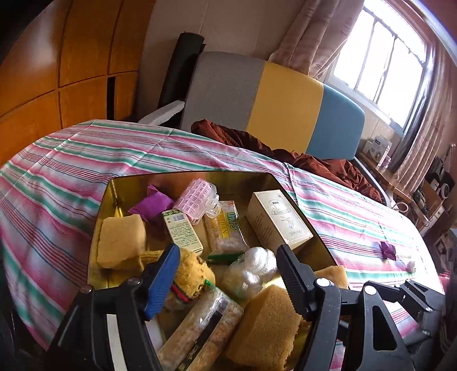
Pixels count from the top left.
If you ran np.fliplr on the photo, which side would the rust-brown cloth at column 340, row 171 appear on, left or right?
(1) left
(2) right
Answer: 1
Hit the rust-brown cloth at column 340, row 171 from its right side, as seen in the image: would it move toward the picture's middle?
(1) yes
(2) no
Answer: 1
